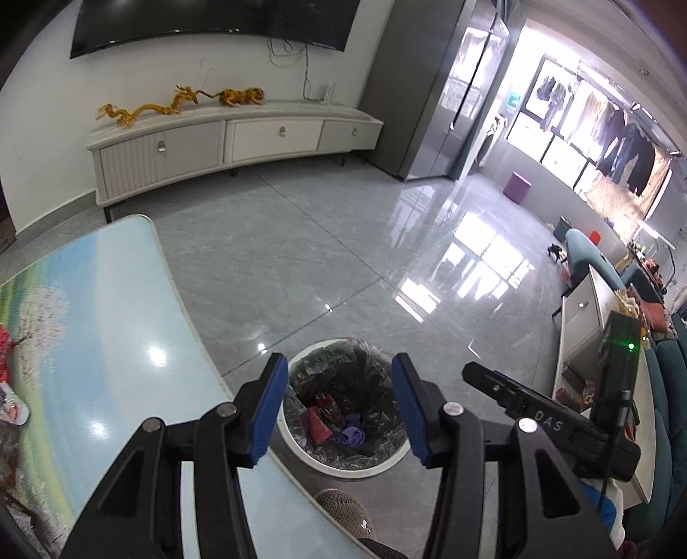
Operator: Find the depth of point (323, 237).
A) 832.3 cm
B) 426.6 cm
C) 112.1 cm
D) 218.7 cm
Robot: C)
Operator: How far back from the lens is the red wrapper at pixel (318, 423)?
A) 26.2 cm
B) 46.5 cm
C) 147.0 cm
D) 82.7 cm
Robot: B)
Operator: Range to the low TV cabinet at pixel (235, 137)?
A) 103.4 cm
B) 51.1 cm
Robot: A)
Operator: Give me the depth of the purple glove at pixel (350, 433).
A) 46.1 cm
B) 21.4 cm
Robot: A)
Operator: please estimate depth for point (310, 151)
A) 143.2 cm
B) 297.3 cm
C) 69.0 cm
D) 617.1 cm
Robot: A)
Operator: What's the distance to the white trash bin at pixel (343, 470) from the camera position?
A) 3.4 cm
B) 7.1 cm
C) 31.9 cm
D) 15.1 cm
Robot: C)
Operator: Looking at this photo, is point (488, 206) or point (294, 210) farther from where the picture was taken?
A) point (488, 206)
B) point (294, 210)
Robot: A)
